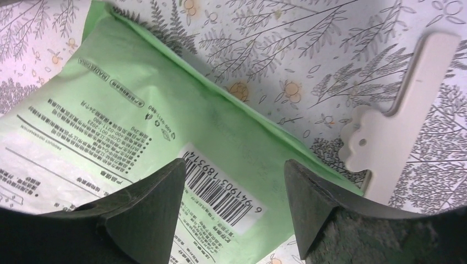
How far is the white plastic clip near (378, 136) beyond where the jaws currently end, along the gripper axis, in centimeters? About 2.5 cm.
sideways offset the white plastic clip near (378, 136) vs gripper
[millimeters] Right by 102 mm.
